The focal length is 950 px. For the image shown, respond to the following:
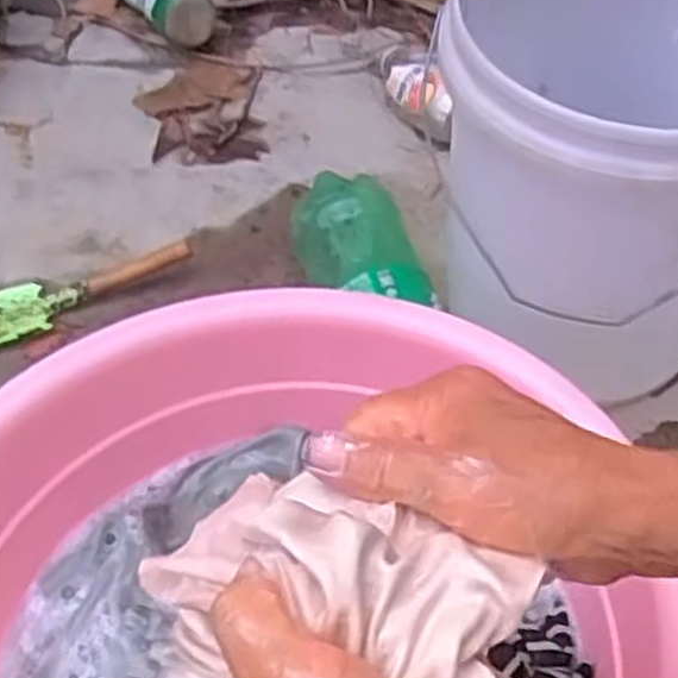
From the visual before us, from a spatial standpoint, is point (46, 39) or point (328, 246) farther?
point (46, 39)

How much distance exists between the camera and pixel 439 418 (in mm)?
344

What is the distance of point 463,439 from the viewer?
0.329m

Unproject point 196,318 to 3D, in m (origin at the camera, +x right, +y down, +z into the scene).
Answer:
(-0.098, -0.013, 0.681)

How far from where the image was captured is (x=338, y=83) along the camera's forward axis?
1134mm

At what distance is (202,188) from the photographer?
103.7 cm

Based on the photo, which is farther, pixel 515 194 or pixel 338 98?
pixel 338 98

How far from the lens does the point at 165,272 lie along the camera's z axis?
0.941 m

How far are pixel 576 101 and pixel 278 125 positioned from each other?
1.210ft

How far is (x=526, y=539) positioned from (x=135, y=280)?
0.681 meters

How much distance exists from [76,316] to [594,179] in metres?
0.516

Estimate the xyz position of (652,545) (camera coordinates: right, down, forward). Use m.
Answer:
(0.105, 0.069, 0.305)

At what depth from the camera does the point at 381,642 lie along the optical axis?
0.296 m

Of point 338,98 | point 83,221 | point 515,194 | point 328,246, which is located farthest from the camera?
point 338,98

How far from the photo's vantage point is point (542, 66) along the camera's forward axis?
84.7 cm

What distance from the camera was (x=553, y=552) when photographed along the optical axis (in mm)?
315

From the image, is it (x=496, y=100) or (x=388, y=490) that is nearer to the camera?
(x=388, y=490)

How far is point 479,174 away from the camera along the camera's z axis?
67.6 cm

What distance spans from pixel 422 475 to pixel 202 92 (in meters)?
0.892

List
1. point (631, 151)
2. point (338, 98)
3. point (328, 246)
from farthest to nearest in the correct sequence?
point (338, 98) > point (328, 246) > point (631, 151)

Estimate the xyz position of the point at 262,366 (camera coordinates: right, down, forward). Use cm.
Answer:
(-5.4, 2.1, 69.7)

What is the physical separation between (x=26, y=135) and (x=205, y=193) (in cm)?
21.0

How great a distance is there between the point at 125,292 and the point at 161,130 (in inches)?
9.25
